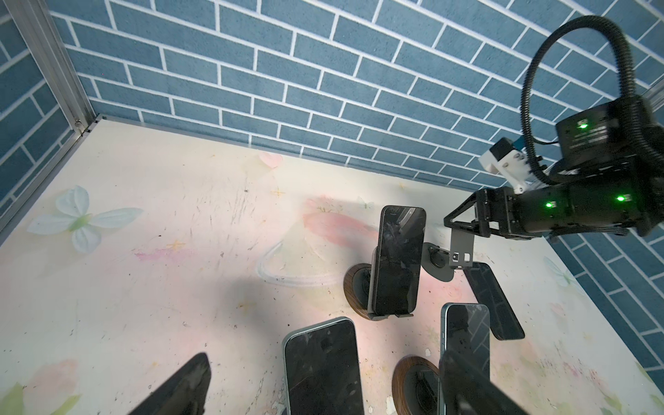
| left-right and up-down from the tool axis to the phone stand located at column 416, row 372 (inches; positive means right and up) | (5.4, -9.4) |
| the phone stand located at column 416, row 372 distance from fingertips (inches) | 12.4 |
